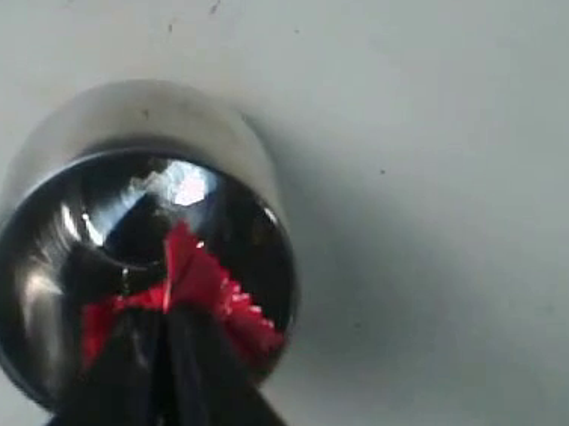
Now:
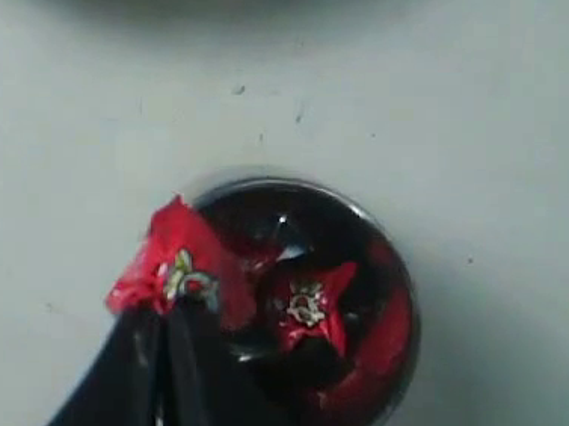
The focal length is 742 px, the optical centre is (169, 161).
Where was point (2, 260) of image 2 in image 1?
out of view
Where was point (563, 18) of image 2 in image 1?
out of view
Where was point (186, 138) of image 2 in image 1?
[84, 25]
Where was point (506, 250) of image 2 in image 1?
[422, 162]
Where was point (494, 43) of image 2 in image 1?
out of view
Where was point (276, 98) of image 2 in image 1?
out of view
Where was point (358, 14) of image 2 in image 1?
out of view
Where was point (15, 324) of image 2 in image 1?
out of view
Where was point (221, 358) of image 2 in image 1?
on the gripper
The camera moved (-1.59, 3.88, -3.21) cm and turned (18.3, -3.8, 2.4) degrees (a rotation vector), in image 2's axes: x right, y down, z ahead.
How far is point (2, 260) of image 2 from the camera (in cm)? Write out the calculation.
In image 1: out of view, so can't triangulate
Depth ≈ 25.1 cm
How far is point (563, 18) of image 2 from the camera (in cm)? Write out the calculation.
In image 1: out of view, so can't triangulate
Depth ≈ 24.4 cm
